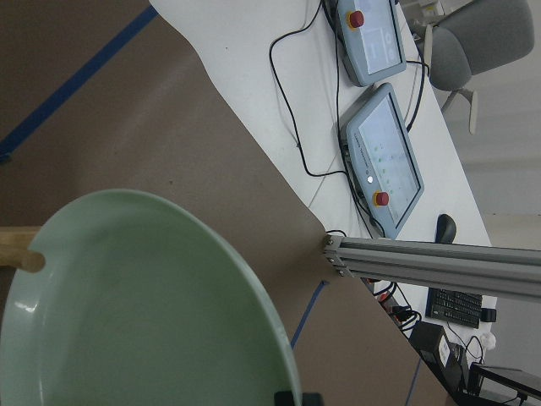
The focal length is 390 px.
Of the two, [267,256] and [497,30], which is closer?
[267,256]

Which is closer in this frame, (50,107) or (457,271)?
(50,107)

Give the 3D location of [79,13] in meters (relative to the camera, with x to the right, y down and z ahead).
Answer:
(-0.159, -0.159, 0.324)

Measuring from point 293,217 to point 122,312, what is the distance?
32.2 centimetres

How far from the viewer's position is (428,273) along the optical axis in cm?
47.1

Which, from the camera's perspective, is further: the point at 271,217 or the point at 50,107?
the point at 271,217

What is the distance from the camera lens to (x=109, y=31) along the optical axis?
0.343m

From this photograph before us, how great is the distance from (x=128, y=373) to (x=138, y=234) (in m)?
0.078

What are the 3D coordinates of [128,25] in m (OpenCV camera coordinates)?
(-0.129, -0.162, 0.355)

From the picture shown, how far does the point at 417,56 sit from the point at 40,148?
37.82 inches

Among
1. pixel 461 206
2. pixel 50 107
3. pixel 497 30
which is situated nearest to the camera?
pixel 50 107

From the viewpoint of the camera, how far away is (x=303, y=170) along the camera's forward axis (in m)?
0.695

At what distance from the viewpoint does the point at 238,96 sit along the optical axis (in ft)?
1.919

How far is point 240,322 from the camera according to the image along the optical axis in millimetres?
199

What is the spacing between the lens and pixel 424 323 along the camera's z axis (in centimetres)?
102.5

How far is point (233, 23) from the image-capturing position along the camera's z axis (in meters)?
0.575

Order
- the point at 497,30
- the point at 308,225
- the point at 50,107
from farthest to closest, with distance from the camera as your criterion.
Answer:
the point at 497,30 → the point at 308,225 → the point at 50,107

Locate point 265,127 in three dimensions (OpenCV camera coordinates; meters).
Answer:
(-0.009, -0.124, 0.625)

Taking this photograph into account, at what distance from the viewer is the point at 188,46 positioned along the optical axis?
0.399 meters

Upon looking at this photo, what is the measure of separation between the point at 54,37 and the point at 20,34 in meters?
0.024

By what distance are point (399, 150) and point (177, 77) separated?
0.630 meters

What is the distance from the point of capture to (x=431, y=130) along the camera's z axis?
1093 millimetres

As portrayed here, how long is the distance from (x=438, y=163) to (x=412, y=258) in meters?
0.753
